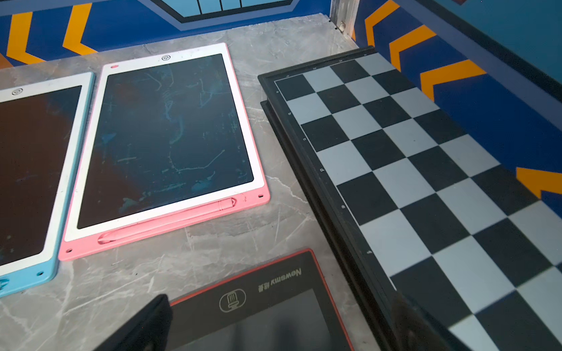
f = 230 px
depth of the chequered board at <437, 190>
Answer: 18.3 cm.
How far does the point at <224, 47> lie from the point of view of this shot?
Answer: 36.7 cm.
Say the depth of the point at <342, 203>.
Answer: 18.0 cm.
